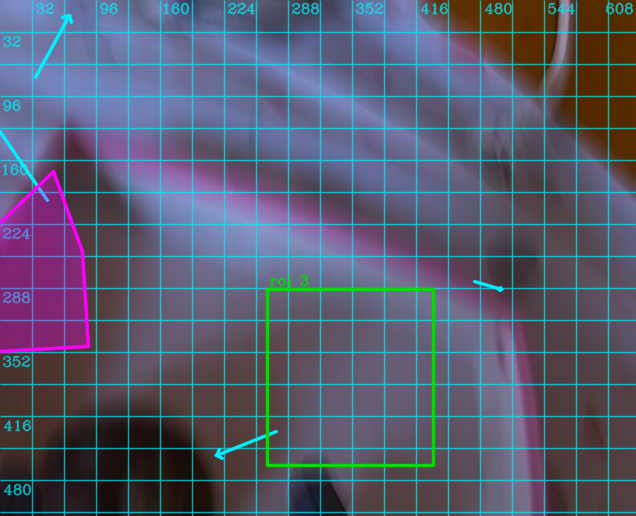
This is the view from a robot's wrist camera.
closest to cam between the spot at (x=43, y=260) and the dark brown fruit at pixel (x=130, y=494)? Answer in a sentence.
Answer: That would be the dark brown fruit at pixel (x=130, y=494).
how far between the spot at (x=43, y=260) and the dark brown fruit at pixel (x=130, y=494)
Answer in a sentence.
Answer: I'd say 8.5 centimeters.
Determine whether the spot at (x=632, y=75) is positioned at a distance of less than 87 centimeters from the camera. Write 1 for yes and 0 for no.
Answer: 1
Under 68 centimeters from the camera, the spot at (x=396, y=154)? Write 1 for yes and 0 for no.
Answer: 1
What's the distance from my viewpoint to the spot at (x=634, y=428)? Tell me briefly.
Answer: 30.1 centimeters, roughly.
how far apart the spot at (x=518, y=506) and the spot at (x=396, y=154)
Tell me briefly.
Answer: Approximately 16.4 centimeters.
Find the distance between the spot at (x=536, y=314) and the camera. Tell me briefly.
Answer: Around 29.6 centimeters.
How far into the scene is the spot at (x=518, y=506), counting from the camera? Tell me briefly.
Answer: About 19.0 centimeters.
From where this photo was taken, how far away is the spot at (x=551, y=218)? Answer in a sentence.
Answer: The depth is 37.4 centimeters.
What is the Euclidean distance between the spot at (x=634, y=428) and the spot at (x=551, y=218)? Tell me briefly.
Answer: approx 13.9 centimeters
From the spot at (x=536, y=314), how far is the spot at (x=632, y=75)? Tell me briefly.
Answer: 22.6 centimeters
